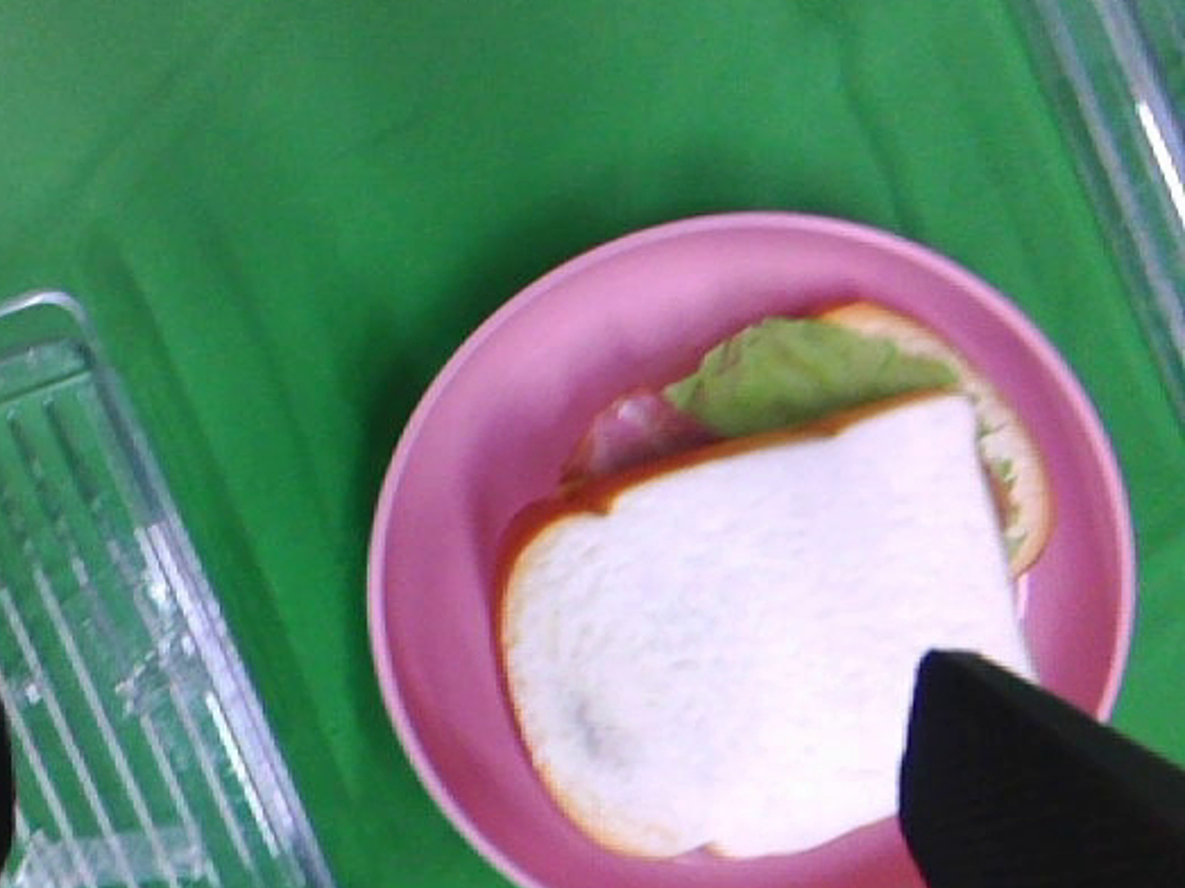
| the bread slice near <723, 615> measured width (m) | 0.132 |
| straight-line distance the bread slice near <723, 615> to the round pink plate near <628, 316> (m) | 0.088 |
| measured depth of the round pink plate (m) | 0.318 |
